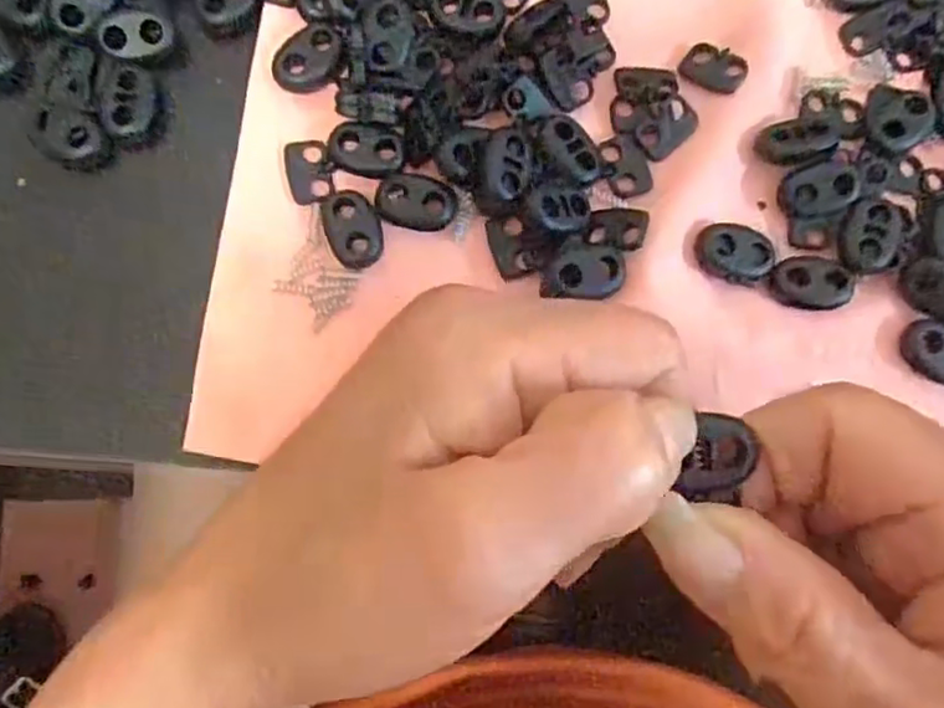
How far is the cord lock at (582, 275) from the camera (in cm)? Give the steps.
Edges: (543, 272), (625, 276)
Real size ≈ 2.2 cm
Apparent size = √((625 - 543)² + (276 - 272)²) = 82 px
Focal length ≈ 760 px
Distance = focal length · real size / apparent size = 760 · 2.2 / 82 = 20.4 cm
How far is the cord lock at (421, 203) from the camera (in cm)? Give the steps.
Edges: (376, 191), (457, 211)
Real size ≈ 2.3 cm
Apparent size = √((457 - 376)² + (211 - 191)²) = 83 px
Distance = focal length · real size / apparent size = 760 · 2.3 / 83 = 21.1 cm
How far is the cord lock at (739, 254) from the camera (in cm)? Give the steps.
Edges: (694, 254), (775, 254)
Real size ≈ 2.2 cm
Apparent size = 775 - 694 = 81 px
Distance = focal length · real size / apparent size = 760 · 2.2 / 81 = 20.6 cm
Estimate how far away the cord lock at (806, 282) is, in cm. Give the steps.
Edges: (768, 282), (855, 282)
Real size ≈ 2.4 cm
Apparent size = 855 - 768 = 87 px
Distance = focal length · real size / apparent size = 760 · 2.4 / 87 = 21.0 cm
